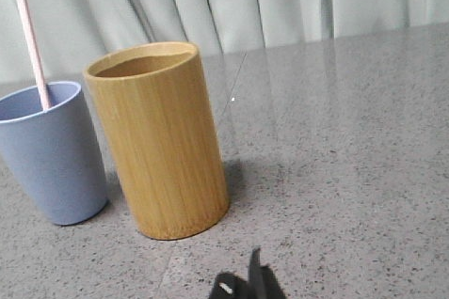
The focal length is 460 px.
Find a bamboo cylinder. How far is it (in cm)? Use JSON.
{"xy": [147, 87], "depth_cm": 29.6}
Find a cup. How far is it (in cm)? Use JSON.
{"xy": [48, 148], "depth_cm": 35.1}
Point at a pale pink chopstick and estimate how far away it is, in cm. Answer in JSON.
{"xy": [42, 96], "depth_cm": 39.1}
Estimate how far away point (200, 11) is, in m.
0.734
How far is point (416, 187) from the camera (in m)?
0.363
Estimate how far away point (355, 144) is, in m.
0.438
